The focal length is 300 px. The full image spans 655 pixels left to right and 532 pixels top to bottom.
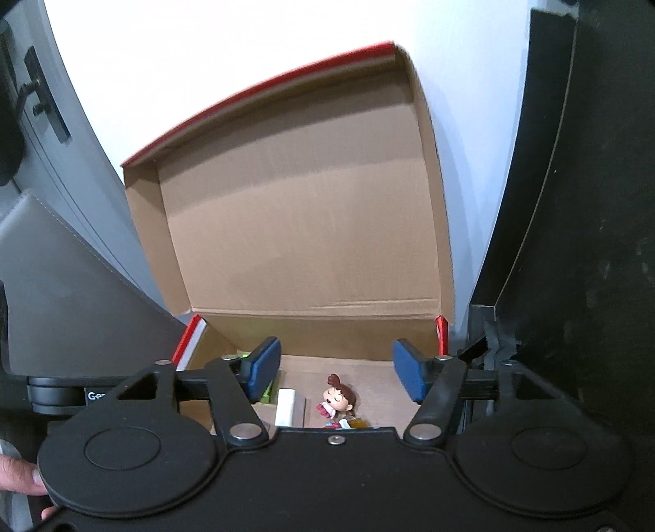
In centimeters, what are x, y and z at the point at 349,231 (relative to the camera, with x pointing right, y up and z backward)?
(1.0, 3.1, -26.0)

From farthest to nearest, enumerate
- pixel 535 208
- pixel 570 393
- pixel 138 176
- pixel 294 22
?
pixel 138 176, pixel 535 208, pixel 294 22, pixel 570 393

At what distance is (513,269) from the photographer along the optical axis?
0.975 ft

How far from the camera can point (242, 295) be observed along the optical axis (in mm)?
334

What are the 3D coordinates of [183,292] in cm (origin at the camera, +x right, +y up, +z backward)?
(-20.2, -3.3, -36.9)

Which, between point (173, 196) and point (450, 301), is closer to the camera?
point (450, 301)

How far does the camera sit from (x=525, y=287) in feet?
0.852

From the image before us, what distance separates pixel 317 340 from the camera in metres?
0.354

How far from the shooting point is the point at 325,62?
172 millimetres

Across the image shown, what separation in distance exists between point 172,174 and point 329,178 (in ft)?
0.665

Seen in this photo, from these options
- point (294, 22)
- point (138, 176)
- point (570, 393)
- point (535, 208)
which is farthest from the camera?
point (138, 176)

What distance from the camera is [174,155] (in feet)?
0.996

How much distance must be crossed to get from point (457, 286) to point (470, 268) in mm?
32

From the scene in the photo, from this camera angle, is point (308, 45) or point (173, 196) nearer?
point (308, 45)

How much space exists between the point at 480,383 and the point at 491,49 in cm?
22.1

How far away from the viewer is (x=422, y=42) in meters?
0.176

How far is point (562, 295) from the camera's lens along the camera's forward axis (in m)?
0.180

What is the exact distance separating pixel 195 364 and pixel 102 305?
149 mm

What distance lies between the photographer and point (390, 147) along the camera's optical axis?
222mm

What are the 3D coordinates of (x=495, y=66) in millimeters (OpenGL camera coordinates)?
(118, 150, -170)

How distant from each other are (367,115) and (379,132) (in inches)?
0.67

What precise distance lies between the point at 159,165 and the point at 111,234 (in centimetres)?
31.0

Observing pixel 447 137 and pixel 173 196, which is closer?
pixel 447 137
